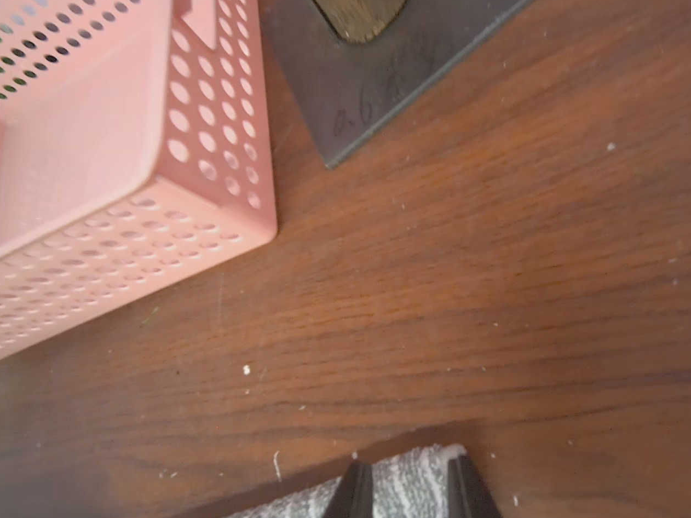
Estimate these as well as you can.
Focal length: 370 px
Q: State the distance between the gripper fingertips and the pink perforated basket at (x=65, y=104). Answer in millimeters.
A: Close to 441 mm.
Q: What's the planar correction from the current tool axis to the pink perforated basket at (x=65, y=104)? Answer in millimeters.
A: You'd move 310 mm left and 63 mm up.
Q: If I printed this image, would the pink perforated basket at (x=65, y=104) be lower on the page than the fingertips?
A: No.
